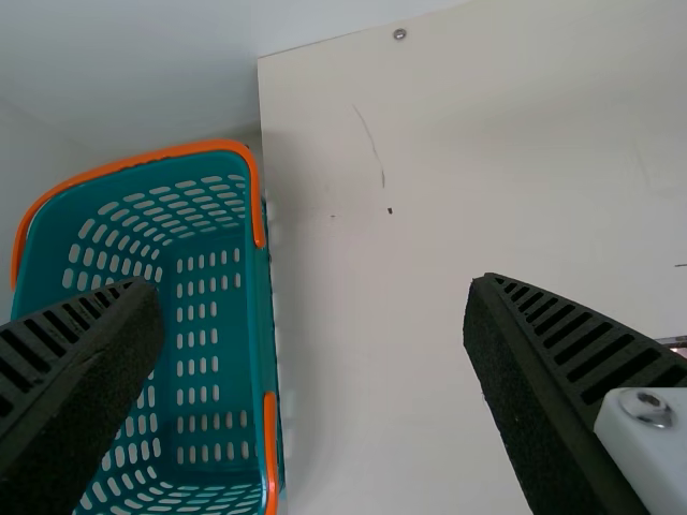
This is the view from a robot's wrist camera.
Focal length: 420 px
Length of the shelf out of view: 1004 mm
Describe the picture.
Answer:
Two dark ridged gripper fingers reach over a scuffed white surface, with an empty teal and orange basket standing at the left.
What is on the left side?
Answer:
It is a teal plastic basket with slotted holes and orange handles.
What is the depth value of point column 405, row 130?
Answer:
Around 431 mm
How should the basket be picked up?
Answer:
Grip it by a handle or its rim.
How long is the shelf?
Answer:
1004 mm
